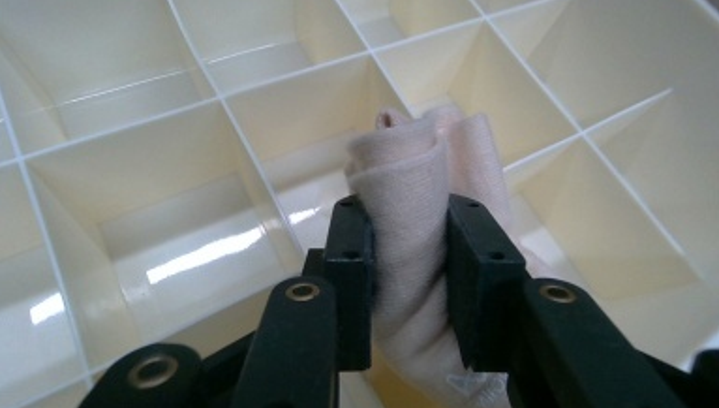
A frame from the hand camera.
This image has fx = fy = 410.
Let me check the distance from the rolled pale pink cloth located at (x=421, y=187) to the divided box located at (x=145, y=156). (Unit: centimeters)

Roughly 9.7 centimeters.

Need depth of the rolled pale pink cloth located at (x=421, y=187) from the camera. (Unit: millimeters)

I'd estimate 90 millimeters.

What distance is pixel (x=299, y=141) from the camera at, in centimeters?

It's 17.7 centimeters away.

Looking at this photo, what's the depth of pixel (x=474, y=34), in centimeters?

Looks like 17.5 centimeters.

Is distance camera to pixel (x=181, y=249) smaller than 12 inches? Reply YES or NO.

YES

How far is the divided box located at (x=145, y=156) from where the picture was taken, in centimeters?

Estimated at 13.6 centimeters.

